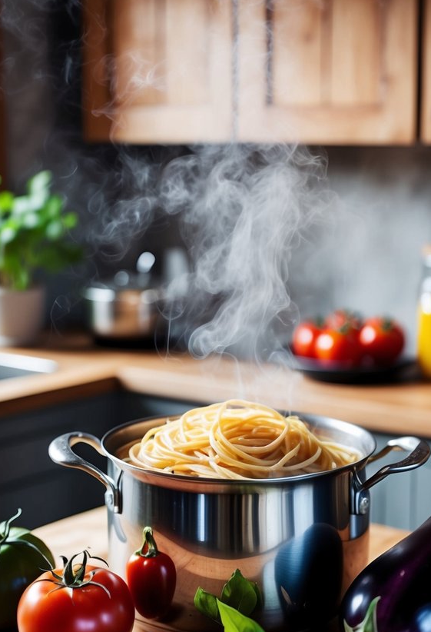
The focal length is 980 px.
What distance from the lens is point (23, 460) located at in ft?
8.11

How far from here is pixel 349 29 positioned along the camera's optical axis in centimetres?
247

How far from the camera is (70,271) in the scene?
133 inches

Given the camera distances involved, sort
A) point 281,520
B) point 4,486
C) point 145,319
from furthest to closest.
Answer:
point 145,319 → point 4,486 → point 281,520

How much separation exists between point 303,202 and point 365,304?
1.21 ft

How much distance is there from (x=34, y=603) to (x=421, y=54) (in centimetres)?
179

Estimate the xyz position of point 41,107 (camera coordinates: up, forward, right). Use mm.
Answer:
(683, 3263, -571)

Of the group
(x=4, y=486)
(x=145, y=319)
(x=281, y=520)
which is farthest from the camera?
(x=145, y=319)

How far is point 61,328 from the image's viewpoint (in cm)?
328

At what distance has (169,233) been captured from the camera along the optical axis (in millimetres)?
3358

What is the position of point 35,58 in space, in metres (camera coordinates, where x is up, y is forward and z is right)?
(0.83, 3.21, -0.58)

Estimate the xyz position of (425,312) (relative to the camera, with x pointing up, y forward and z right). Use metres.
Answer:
(0.01, 2.57, 0.55)

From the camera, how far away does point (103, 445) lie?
119cm

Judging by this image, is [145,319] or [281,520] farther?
[145,319]

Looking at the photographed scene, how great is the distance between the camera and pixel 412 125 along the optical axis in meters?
2.40

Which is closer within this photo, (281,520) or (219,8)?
(281,520)

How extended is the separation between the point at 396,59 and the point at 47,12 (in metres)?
1.33

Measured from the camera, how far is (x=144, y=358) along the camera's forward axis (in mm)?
2838

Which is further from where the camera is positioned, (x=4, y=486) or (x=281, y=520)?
(x=4, y=486)

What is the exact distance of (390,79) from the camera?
7.92 ft

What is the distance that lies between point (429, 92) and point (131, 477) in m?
1.58

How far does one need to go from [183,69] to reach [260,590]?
6.67ft

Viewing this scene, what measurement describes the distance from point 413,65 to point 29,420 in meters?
1.28
